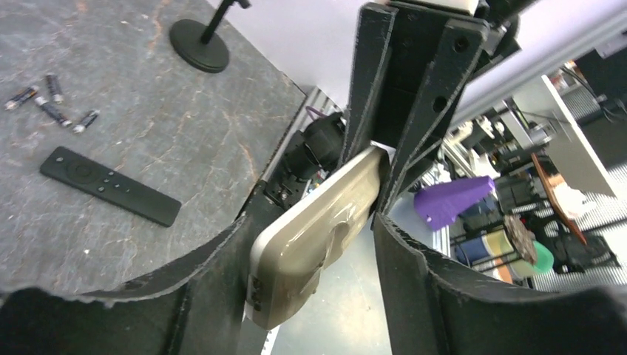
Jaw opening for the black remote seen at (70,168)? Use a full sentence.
The width across the black remote seen at (70,168) works out to 1.5 inches.
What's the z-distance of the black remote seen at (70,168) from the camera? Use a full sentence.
The depth of the black remote seen at (70,168) is 14.0 inches.
